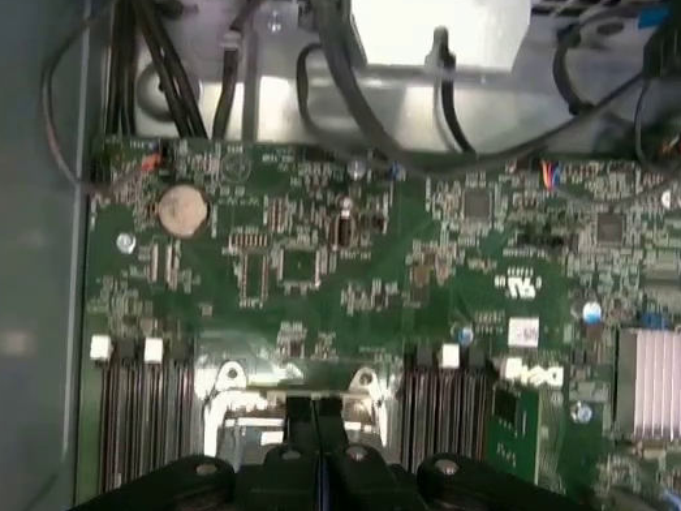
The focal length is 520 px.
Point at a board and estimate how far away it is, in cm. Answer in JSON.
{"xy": [289, 261], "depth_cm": 21.5}
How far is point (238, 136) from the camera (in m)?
0.230
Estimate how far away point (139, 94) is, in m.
0.230
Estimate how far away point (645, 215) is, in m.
0.219
